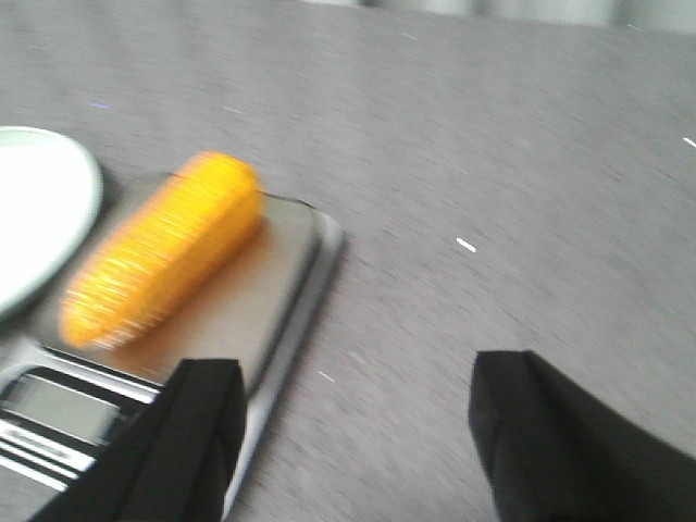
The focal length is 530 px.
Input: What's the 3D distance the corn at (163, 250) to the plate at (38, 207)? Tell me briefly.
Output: Looks like 184 millimeters.
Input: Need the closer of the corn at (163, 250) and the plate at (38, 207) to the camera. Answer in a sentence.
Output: It's the corn.
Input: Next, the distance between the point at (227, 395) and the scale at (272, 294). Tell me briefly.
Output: approx 213 millimeters
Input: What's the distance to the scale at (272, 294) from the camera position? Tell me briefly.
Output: About 309 millimeters from the camera.
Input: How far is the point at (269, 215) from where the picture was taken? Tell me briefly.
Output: Somewhere near 347 millimeters.
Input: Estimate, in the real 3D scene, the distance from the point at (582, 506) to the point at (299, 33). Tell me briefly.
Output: Close to 570 millimeters.
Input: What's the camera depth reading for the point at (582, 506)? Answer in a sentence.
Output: It's roughly 70 millimeters from the lens.
